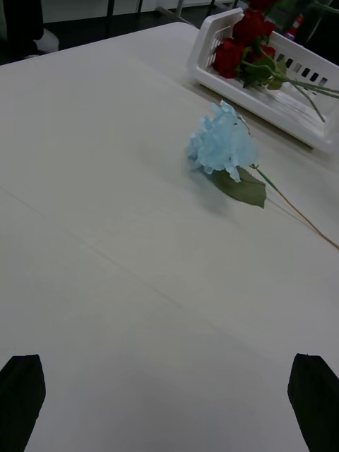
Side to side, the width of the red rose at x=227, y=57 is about 6.2 centimetres.
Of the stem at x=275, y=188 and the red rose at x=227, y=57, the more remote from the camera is the red rose.
